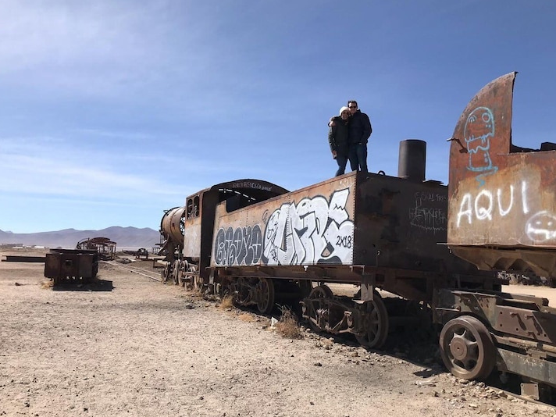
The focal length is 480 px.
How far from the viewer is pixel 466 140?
16.6 ft

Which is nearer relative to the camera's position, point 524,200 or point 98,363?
point 524,200

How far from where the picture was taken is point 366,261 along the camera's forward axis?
752 centimetres

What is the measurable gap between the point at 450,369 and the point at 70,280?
15.3 metres

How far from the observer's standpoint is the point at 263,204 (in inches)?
446

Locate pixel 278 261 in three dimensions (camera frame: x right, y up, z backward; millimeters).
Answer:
(7, -1121, -10186)

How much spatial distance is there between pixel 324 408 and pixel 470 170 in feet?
9.41

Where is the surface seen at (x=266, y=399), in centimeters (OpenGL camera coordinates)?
(-12, -207, -521)

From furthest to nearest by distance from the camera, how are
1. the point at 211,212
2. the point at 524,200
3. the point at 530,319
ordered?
the point at 211,212, the point at 530,319, the point at 524,200

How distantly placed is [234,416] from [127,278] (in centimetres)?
1986

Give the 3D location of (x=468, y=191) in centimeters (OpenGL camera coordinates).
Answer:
(194, 17, -491)

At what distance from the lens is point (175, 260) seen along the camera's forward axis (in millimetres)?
20567

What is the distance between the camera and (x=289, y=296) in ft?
39.2

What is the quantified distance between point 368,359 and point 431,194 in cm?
303

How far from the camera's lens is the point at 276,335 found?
9050mm

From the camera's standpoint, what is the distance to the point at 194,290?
16581mm

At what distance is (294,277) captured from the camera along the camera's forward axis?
9780mm

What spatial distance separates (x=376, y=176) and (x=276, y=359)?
325 centimetres

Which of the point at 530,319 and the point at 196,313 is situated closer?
the point at 530,319

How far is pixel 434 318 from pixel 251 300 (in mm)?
6509

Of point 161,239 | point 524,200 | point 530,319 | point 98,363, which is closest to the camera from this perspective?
point 524,200

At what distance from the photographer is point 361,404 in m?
5.10

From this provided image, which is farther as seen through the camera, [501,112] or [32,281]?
[32,281]
